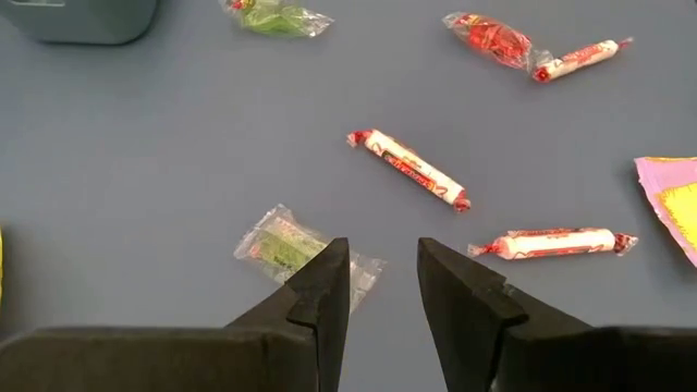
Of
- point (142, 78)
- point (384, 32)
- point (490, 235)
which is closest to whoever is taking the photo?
point (490, 235)

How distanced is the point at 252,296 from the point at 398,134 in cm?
12.8

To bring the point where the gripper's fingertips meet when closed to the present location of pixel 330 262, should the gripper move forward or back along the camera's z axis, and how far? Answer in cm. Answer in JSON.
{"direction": "back", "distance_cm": 2.4}

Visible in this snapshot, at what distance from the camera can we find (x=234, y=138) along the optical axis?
0.215 meters

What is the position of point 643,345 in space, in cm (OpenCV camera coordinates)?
(2.8, 1.4, 3.4)

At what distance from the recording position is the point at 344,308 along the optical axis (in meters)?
0.089

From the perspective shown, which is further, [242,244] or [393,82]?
[393,82]

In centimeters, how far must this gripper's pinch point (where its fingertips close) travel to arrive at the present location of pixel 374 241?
8.3

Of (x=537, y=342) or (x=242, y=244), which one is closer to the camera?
(x=537, y=342)

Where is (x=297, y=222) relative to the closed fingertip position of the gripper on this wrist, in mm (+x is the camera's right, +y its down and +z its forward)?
(-39, -6, 85)

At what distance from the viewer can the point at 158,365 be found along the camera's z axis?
0.114ft

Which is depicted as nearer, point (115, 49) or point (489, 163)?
point (489, 163)

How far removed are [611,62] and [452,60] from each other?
120 millimetres

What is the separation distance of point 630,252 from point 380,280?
5.64 inches

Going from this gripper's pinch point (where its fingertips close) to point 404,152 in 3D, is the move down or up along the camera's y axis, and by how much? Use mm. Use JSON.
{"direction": "up", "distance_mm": 46}

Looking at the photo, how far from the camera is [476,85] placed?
0.792 ft

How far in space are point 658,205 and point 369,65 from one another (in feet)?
0.645

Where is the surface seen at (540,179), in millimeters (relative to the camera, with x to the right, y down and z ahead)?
(115, -13, 214)

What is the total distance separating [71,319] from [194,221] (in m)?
0.072

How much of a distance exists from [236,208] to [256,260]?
3.4 cm

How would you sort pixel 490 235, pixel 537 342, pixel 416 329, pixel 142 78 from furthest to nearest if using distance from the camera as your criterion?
pixel 142 78 → pixel 490 235 → pixel 416 329 → pixel 537 342

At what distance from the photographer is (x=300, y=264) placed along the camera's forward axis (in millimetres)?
176

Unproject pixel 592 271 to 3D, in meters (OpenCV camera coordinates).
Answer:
(0.132, 0.039, 0.191)

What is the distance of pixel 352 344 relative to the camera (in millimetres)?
171

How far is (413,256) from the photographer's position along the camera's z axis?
0.190m

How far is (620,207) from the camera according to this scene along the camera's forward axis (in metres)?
0.208

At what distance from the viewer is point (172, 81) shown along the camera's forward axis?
23.1cm
